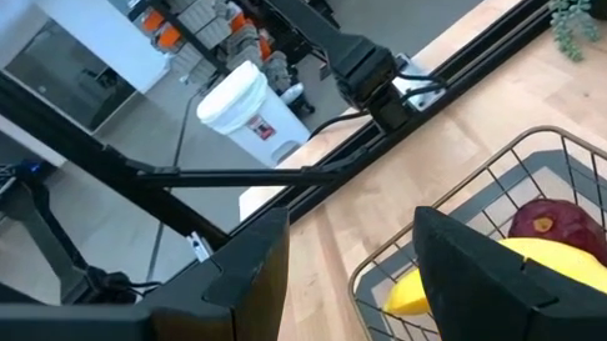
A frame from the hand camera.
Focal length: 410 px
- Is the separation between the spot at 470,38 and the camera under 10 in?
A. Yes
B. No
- B
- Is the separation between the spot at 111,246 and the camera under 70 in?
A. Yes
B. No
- B
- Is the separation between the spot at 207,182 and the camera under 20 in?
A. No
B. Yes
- A
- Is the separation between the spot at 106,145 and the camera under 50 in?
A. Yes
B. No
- A
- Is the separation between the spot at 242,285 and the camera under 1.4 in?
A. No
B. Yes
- A
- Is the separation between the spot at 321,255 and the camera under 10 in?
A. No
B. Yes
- A
